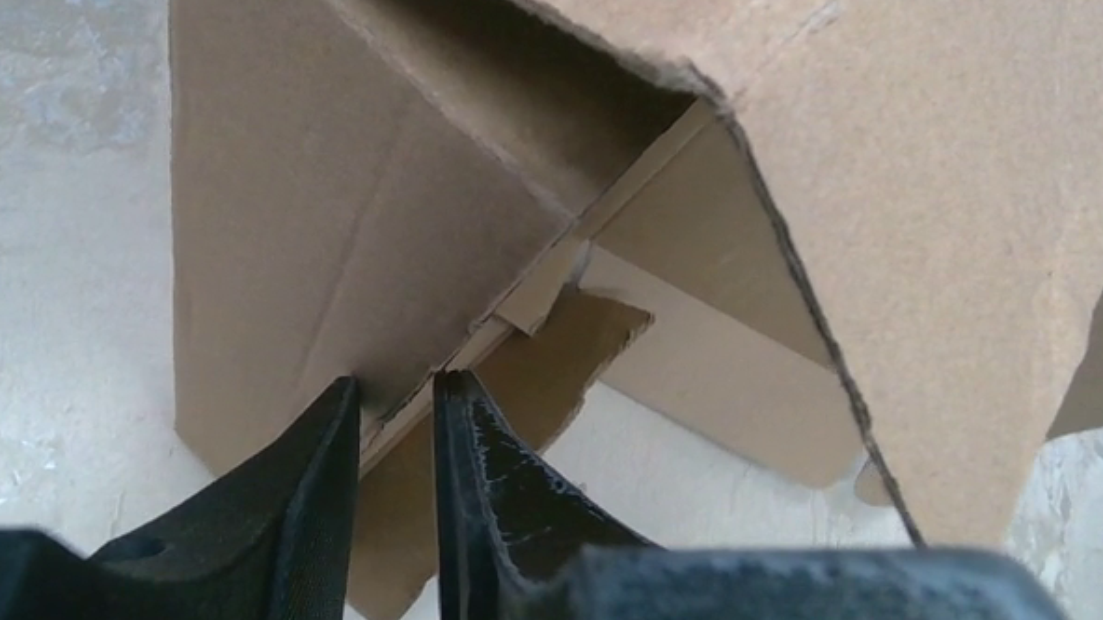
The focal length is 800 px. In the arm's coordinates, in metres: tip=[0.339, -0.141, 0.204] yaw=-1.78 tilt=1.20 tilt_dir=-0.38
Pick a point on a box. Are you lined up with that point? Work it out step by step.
Box: at (731, 62)
Where the gripper would land if lowered straight down: (407, 382)
Offset right in the picture ≈ -0.004 m
Offset up in the picture ≈ 0.015 m
Picture right, in the arm's axes = (cos(yaw), sin(yaw)) = (cos(-1.78), sin(-1.78)) = (-0.208, -0.978)
Picture up, in the arm's axes = (-sin(yaw), cos(yaw)) = (0.978, -0.208)
Move = offset right × picture right + offset up × picture up = -0.004 × (-0.208, -0.978) + 0.015 × (0.978, -0.208) = (0.016, 0.001) m
New position = tip + move = (0.339, -0.141) + (0.016, 0.001) = (0.355, -0.140) m
Length of the move = √(0.016² + 0.001²) = 0.016 m
Lined up (within 0.02 m)? 0.016 < 0.02, so yes
